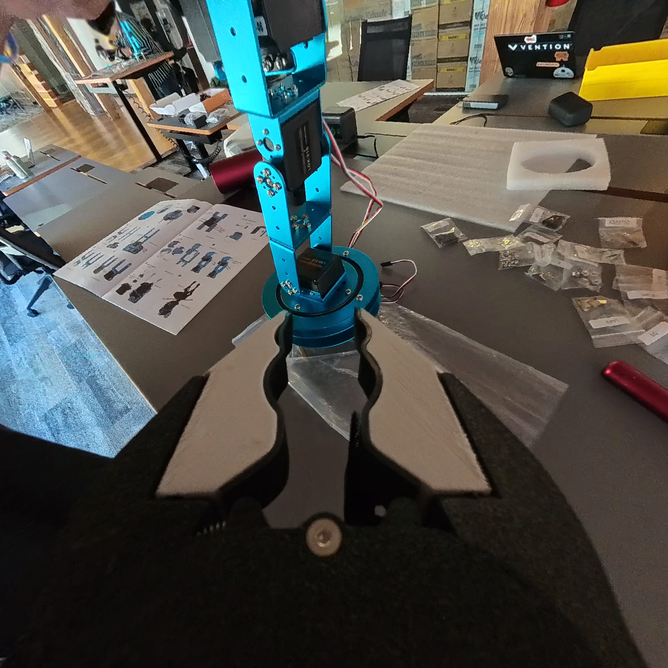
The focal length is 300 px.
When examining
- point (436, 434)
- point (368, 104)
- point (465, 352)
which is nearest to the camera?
point (436, 434)

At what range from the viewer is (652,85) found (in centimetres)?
105.9

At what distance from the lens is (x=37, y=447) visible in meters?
0.275

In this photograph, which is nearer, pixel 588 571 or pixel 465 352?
pixel 588 571

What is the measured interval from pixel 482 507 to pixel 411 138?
0.736 meters

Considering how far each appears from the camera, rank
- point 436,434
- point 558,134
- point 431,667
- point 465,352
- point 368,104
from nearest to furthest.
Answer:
point 431,667 < point 436,434 < point 465,352 < point 558,134 < point 368,104

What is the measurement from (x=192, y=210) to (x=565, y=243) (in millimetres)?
646

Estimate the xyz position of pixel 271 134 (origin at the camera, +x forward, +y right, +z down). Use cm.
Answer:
(18.0, -3.7, -11.6)

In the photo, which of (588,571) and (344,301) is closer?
(588,571)

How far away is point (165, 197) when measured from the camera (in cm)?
160.0

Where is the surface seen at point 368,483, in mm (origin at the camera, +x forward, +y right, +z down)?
(75, 9, 37)

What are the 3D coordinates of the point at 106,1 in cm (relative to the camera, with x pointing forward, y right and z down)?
(23.3, -17.1, -24.9)

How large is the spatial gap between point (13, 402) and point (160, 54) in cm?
360.3

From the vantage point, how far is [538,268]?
35.7cm

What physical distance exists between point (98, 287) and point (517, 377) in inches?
25.17

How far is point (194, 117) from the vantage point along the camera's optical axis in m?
2.524

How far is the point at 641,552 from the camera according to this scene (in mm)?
194

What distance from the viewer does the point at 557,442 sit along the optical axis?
24.3cm

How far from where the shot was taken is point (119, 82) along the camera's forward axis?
10.430ft

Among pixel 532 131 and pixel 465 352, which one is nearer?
pixel 465 352

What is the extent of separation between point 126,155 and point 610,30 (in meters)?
5.912

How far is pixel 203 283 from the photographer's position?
0.479 meters

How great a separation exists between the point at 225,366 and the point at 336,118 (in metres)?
0.741
